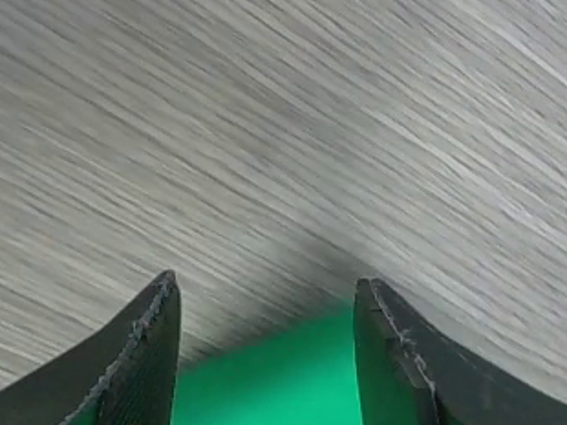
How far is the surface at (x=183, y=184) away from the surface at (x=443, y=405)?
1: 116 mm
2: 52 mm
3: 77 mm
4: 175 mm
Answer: 1
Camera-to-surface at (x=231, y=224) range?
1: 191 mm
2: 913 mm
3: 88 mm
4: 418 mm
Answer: 1
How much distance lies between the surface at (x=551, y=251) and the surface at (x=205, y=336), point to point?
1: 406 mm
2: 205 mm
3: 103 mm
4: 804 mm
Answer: 3
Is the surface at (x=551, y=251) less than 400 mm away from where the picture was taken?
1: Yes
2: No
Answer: 1
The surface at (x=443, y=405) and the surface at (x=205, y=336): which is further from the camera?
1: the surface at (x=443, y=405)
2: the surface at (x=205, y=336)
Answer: 2
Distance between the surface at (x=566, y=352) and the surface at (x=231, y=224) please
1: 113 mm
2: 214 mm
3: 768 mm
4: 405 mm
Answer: 1
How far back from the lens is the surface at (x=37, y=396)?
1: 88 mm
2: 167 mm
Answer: 1
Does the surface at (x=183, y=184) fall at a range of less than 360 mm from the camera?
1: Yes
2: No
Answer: 1
